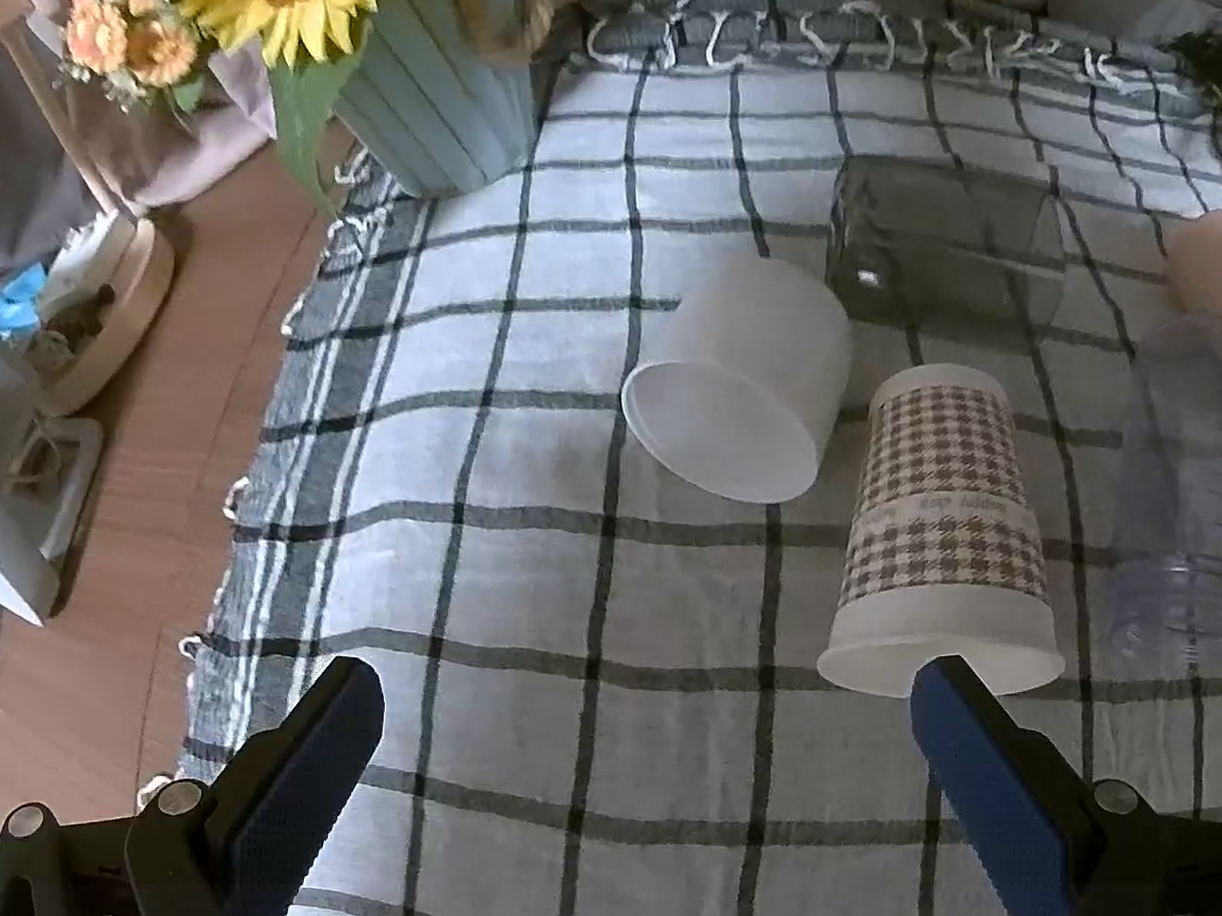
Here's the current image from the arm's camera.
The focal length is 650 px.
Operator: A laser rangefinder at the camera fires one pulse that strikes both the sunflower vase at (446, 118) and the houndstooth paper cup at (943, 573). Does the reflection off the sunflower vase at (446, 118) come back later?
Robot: yes
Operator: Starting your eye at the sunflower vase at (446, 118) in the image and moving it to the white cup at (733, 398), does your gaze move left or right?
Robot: right
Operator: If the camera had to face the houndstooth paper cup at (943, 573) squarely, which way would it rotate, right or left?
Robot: right
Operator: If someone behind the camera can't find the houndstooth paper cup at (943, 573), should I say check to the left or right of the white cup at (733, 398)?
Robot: right
